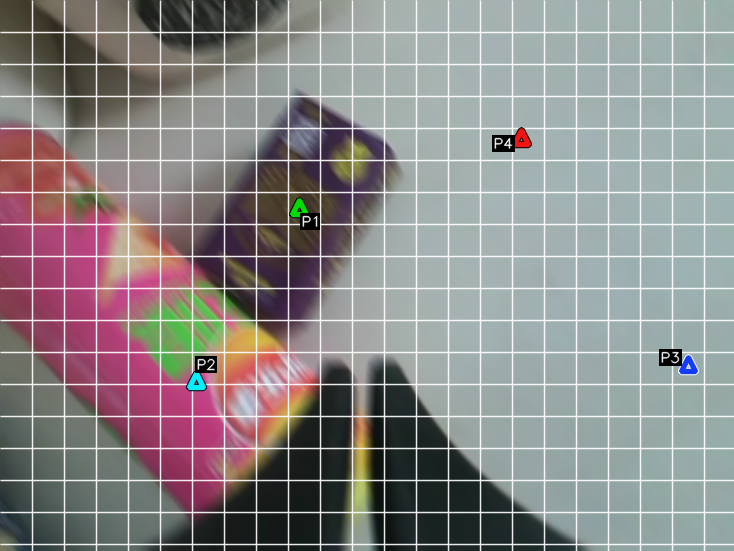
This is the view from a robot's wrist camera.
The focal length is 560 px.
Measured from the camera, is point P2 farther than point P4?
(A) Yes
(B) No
B
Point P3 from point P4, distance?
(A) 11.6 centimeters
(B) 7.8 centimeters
A
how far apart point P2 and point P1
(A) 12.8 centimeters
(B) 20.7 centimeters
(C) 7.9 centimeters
C
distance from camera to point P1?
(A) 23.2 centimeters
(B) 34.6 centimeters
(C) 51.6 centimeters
A
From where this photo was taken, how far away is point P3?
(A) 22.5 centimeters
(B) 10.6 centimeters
A
